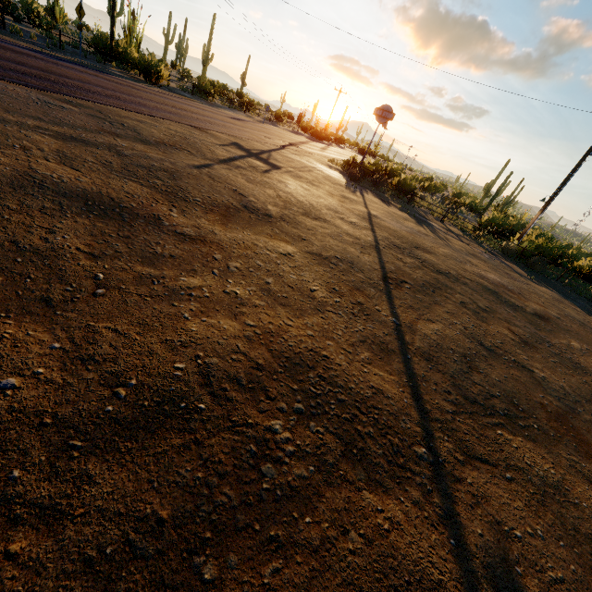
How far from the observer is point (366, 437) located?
2951mm

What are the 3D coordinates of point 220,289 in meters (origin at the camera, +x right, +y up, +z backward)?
(-1.02, 0.09, -4.02)

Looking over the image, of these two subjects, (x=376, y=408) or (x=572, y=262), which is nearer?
(x=376, y=408)

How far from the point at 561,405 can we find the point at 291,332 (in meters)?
4.94

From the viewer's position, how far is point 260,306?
4051 millimetres

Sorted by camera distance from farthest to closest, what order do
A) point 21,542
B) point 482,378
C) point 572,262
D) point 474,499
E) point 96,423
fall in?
point 572,262
point 482,378
point 474,499
point 96,423
point 21,542

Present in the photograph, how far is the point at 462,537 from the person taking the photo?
97.2 inches

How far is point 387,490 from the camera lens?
2.58 metres

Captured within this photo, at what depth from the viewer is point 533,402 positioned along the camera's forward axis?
478cm

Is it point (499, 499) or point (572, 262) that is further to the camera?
point (572, 262)

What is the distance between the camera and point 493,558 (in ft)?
7.91

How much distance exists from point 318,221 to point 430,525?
7.13 m

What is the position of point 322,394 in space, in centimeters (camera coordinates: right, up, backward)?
(28, -105, -315)

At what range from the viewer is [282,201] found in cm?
840

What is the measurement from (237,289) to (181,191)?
3.25 metres

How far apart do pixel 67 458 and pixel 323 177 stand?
15316mm

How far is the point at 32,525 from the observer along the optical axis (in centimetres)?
161

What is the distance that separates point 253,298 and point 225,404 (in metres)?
1.79

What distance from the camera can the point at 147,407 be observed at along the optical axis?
2.34 metres

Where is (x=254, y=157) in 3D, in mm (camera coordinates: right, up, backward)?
(-1694, 5690, -12180)

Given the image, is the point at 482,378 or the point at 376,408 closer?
the point at 376,408

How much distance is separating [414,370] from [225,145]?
440 inches

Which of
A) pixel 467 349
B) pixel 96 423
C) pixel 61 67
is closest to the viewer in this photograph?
pixel 96 423
